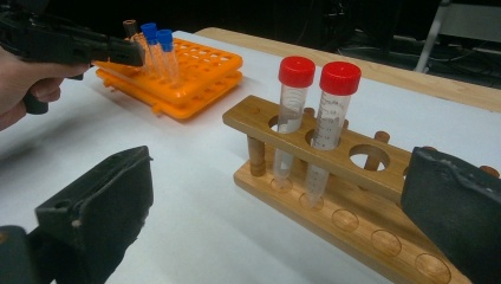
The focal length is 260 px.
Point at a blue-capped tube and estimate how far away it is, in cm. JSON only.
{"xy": [164, 33], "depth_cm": 27.4}
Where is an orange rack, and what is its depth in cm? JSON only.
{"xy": [209, 65], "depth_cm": 35.5}
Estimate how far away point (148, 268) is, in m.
0.201
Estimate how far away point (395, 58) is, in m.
1.720
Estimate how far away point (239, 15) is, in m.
1.591
